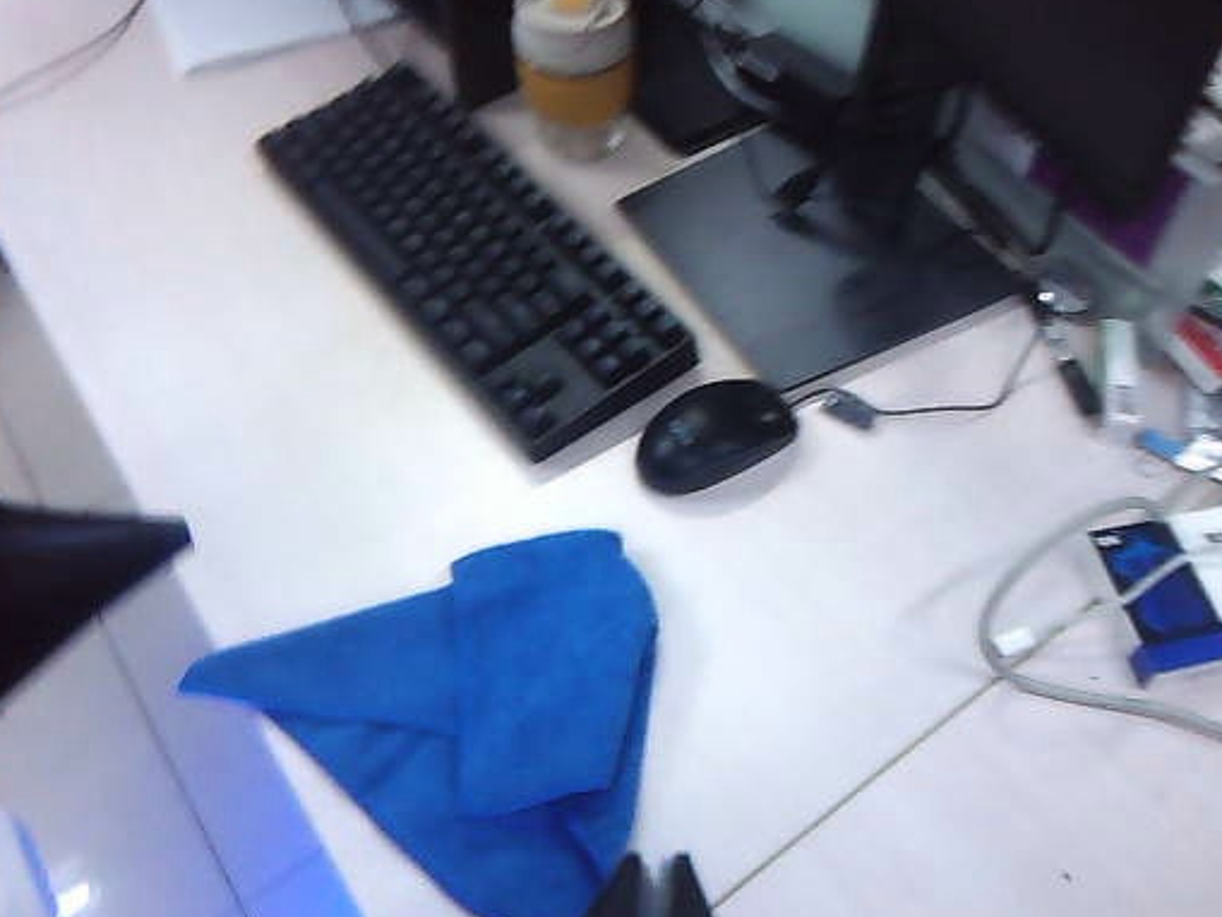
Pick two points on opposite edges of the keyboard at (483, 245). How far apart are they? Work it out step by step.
Real span ≈ 13.5 cm
Edge pixels: (405, 315), (544, 193)
Span in the image = sqrt((544 - 405)^2 + (315 - 193)^2) = 185 px
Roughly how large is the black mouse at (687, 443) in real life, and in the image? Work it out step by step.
Real span ≈ 10.7 cm
Edge pixels: (637, 469), (781, 397)
Span in the image = sqrt((781 - 637)^2 + (469 - 397)^2) = 161 px
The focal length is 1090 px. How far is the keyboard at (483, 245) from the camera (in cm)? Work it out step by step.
Distance from the camera = focal length * real span / span in the image = 1090 * 13.5 / 185 = 79.5 cm
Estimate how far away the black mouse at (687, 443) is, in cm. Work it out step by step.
Distance from the camera = focal length * real span / span in the image = 1090 * 10.7 / 161 = 72.4 cm
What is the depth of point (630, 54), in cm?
81.9
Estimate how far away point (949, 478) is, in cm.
71.6
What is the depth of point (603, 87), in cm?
81.3
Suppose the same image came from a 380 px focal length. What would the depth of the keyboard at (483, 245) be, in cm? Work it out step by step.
Distance from the camera = focal length * real span / span in the image = 380 * 13.5 / 185 = 27.7 cm
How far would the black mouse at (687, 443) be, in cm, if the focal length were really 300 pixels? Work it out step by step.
Distance from the camera = focal length * real span / span in the image = 300 * 10.7 / 161 = 19.9 cm
